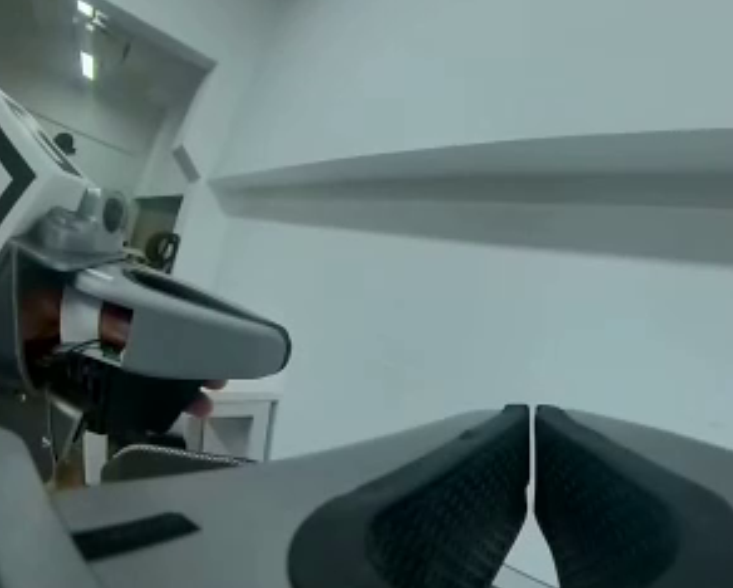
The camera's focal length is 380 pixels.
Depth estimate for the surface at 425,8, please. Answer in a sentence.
Looking through the camera, the surface at 425,8 is about 840 mm away.

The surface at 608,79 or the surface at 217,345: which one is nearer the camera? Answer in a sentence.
Of the surface at 608,79 and the surface at 217,345, the lower depth value goes to the surface at 217,345.

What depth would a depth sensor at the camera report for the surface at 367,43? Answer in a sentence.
The surface at 367,43 has a depth from the camera of 1022 mm.

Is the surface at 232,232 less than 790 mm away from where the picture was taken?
No.

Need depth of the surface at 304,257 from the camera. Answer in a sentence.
The depth of the surface at 304,257 is 1323 mm.

